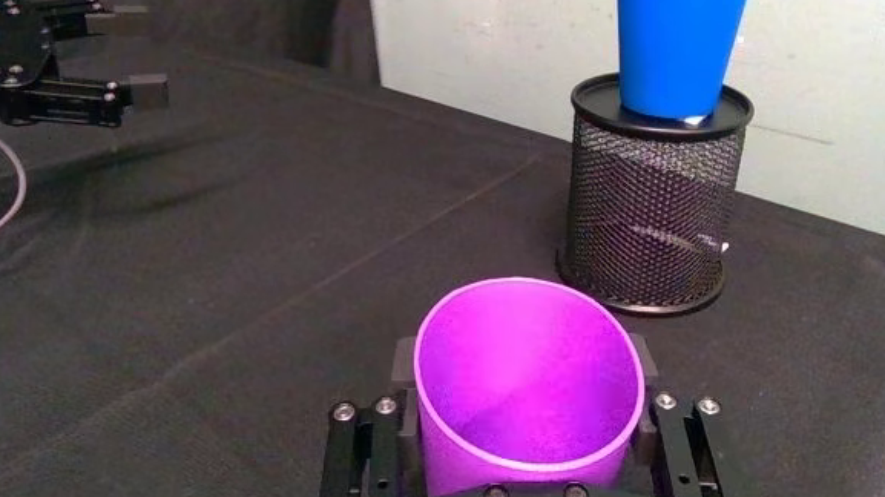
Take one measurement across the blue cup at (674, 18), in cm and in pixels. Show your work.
Real size: about 5.0 cm
Opposite edges: (618, 18), (739, 20)
Apparent size = sqrt((739 - 618)^2 + (20 - 18)^2) = 121 px
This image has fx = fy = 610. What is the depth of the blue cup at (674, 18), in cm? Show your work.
Distance from the camera = focal length * real size / apparent size = 610 * 5.0 / 121 = 25.2 cm
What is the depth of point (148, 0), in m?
0.789
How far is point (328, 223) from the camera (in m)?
0.378
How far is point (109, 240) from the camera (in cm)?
36.1
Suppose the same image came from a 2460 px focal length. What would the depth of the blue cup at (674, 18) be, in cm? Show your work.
Distance from the camera = focal length * real size / apparent size = 2460 * 5.0 / 121 = 101.7 cm
